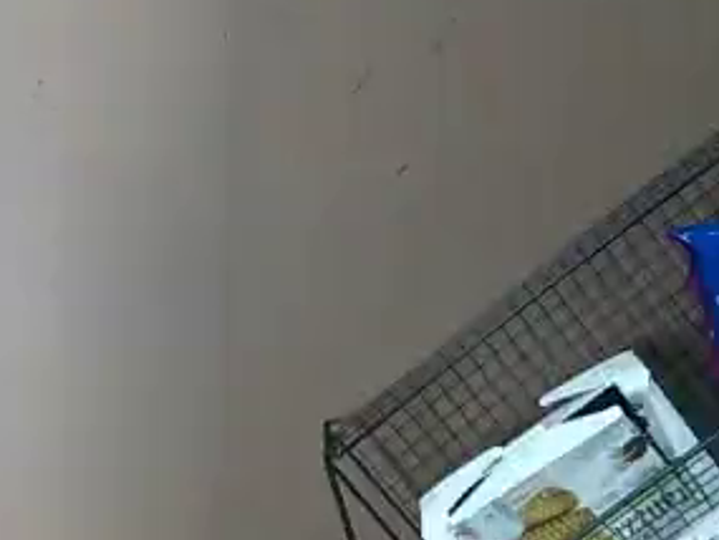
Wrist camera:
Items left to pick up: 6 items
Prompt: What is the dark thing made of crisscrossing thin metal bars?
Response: A wire basket

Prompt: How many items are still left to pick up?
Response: 6 items

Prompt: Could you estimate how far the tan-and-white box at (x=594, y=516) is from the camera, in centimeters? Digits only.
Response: 56.1

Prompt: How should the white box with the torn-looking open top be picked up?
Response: Hold it gently by its sides and keep it upright so nothing spills out.

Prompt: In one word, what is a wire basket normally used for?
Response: Storage

